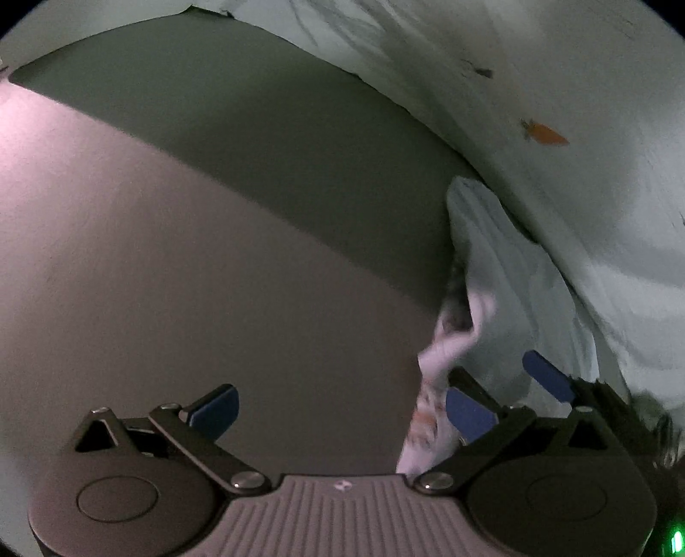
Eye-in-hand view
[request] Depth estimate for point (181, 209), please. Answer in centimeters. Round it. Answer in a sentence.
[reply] In this image, the depth of point (181, 209) is roughly 24 centimeters.
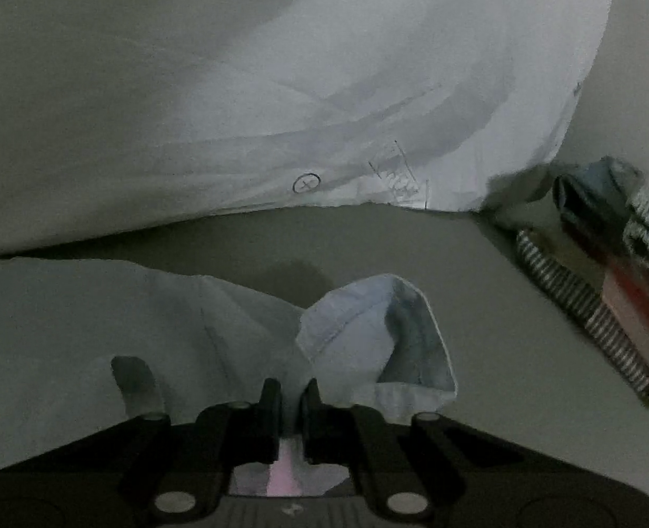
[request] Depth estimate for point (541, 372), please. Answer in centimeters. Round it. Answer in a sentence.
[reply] In this image, the depth of point (541, 372) is roughly 35 centimeters.
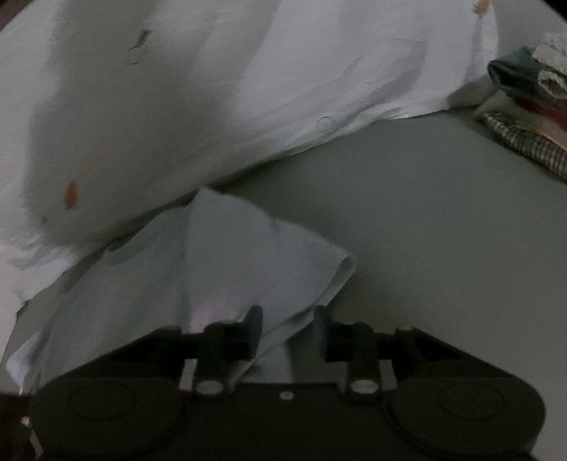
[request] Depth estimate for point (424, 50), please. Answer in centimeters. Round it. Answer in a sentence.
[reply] In this image, the depth of point (424, 50) is roughly 30 centimeters.
